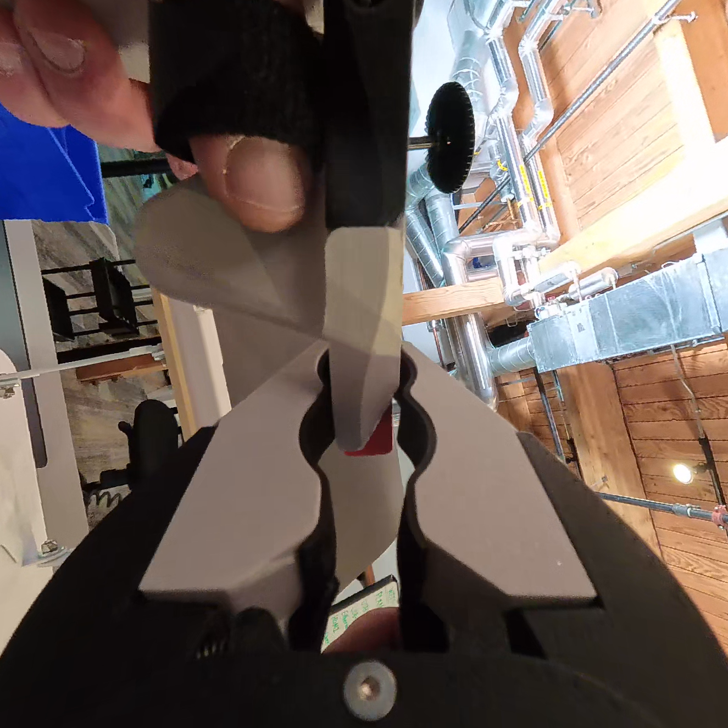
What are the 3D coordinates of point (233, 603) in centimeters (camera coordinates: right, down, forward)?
(-1.8, 3.4, 6.1)

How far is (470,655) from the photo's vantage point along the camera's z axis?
0.168 feet

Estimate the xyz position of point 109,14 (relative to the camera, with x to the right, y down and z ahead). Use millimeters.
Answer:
(-59, -80, 107)

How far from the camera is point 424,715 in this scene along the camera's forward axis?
4.6 centimetres

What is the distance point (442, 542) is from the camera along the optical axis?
0.227ft

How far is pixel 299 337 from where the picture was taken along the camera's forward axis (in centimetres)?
39.8

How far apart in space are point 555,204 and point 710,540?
8.434 ft

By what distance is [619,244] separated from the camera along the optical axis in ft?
7.685

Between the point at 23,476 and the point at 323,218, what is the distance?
40.0 cm

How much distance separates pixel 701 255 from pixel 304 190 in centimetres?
206.1

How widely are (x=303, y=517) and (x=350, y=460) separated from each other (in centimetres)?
38.0

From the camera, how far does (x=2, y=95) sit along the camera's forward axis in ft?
0.376

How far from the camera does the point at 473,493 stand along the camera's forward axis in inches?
3.09

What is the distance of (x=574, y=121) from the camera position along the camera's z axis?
3240 mm

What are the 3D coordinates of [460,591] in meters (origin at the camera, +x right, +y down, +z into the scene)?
(0.015, 0.035, 0.066)

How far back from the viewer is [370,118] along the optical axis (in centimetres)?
7.9

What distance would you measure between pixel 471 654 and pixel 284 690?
0.91 inches

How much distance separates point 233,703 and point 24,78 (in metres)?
0.142
